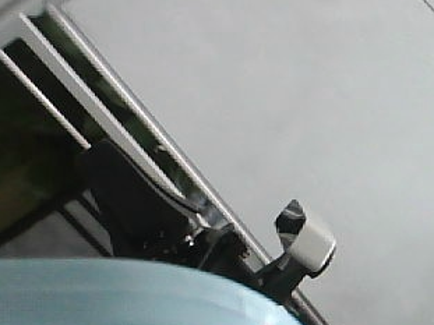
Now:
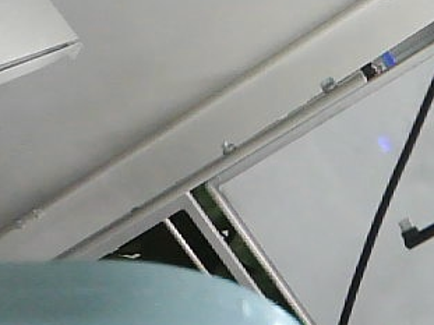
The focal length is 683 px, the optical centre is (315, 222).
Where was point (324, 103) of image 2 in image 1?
out of view
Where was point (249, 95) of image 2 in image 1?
out of view
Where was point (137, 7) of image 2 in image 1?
out of view
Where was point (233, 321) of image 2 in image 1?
moved
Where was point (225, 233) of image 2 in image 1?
[78, 67]
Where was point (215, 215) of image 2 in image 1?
[63, 44]
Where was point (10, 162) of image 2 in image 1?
out of view
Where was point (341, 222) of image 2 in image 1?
[219, 50]
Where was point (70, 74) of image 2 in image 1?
out of view
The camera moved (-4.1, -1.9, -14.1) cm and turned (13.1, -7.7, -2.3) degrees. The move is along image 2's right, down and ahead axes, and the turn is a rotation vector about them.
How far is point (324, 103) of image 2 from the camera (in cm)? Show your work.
Match in image 1: out of view, so can't triangulate
Estimated depth ~ 111.5 cm
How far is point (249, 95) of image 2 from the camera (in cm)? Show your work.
Match in image 1: out of view, so can't triangulate
Estimated depth ~ 140.6 cm
